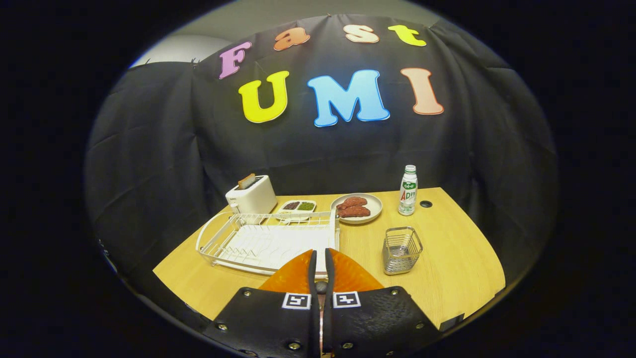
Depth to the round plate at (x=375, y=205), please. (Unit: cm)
62.8
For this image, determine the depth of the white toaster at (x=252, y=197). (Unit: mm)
606
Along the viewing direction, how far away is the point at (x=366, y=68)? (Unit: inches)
21.9
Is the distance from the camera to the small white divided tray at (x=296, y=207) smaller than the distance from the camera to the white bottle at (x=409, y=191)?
no
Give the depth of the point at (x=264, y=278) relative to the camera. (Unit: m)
0.343
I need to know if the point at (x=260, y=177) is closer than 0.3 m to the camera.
no
